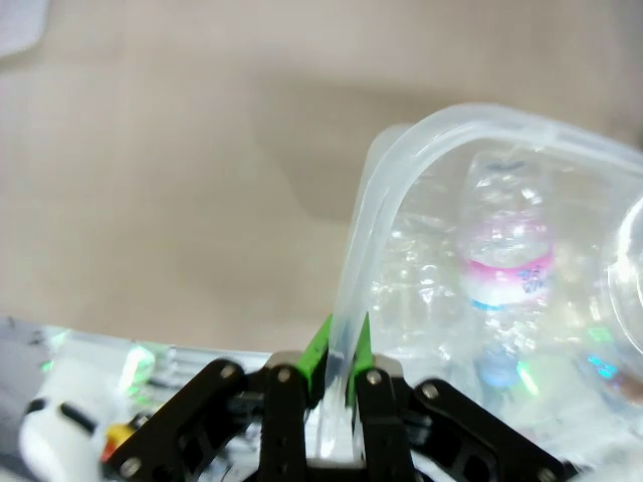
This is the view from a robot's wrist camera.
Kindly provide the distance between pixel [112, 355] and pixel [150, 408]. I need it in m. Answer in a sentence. In the real scene, pixel [112, 355] and pixel [150, 408] are separated by 0.125 m, point to point.
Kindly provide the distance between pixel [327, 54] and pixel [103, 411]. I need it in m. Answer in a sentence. In the real scene, pixel [327, 54] and pixel [103, 411] are separated by 0.491 m, point to point.
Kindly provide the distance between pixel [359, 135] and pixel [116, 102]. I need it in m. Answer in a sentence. In the real scene, pixel [359, 135] and pixel [116, 102] are separated by 0.198 m, point to point.
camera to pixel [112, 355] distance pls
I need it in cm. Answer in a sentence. Along the camera's viewing axis, pixel [112, 355] is 46.0 cm out.
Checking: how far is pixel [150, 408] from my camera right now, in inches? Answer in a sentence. Pixel [150, 408] lies at roughly 20.5 in from the camera.
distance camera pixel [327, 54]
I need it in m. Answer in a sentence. In this image, the depth of pixel [327, 54] is roughly 0.247 m.
